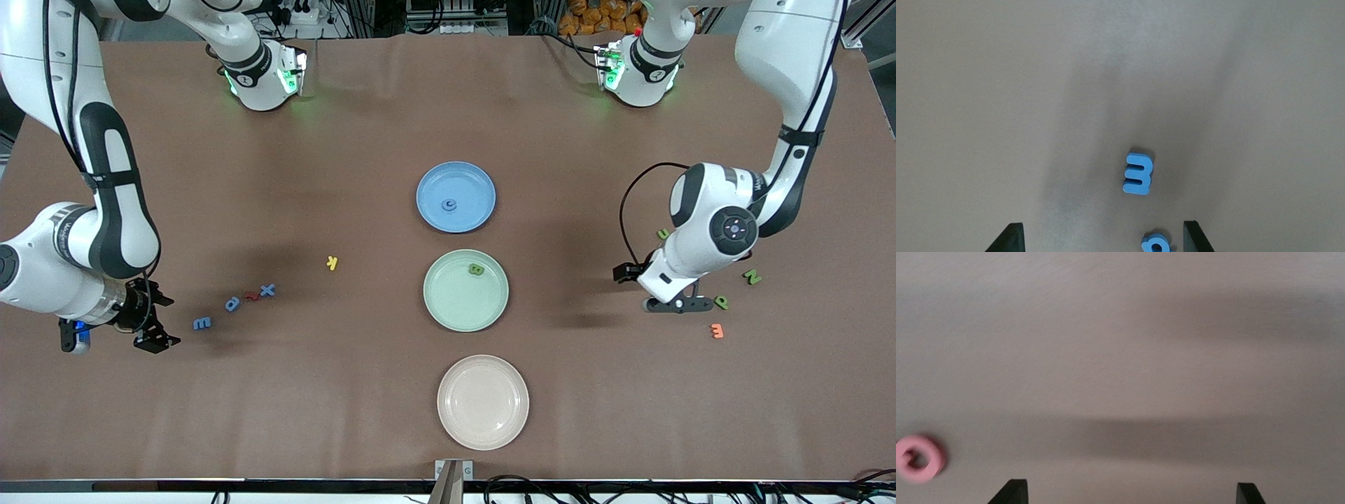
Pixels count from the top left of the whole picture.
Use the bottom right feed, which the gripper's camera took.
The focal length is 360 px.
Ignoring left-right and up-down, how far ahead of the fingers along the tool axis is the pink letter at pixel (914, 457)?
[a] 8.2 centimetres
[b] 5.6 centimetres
a
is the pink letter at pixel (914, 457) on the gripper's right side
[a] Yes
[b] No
b
